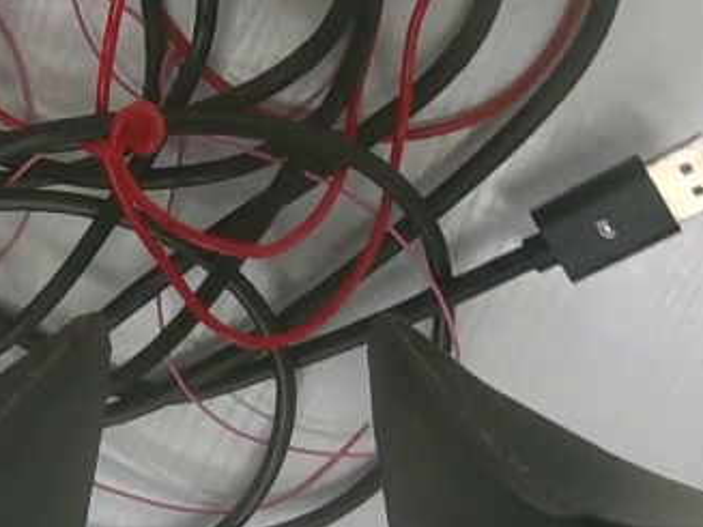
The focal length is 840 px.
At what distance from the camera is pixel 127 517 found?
24.4 centimetres

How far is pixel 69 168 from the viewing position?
0.668 ft

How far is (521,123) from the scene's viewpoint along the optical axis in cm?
20.8

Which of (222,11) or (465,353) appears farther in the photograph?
(465,353)

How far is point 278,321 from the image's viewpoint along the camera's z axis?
0.718 feet

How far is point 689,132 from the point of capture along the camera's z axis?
0.220 meters

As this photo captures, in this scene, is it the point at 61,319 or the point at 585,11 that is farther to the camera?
the point at 61,319

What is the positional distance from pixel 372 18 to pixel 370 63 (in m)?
0.012

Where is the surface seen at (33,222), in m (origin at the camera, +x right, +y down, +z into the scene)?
(-0.088, -0.011, 0.222)

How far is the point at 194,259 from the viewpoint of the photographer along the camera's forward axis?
0.201 metres

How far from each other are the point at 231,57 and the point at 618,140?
0.100 meters

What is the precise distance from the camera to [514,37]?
213 mm

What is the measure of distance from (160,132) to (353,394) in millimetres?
100

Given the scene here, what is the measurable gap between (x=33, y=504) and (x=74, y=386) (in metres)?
0.025

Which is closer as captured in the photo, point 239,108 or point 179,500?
point 239,108

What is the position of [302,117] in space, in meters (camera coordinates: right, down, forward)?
(-0.013, -0.037, 0.215)

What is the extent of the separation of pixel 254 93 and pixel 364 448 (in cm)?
10.6

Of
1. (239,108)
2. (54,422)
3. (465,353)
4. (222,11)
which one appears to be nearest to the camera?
(54,422)

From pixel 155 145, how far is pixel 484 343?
4.24 inches

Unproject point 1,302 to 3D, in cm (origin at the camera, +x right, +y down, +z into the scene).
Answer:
(-9.9, 1.1, 22.6)

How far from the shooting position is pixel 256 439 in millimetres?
232

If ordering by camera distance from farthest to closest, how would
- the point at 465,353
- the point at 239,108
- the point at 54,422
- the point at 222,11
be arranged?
1. the point at 465,353
2. the point at 222,11
3. the point at 239,108
4. the point at 54,422

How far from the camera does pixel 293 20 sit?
0.211 m
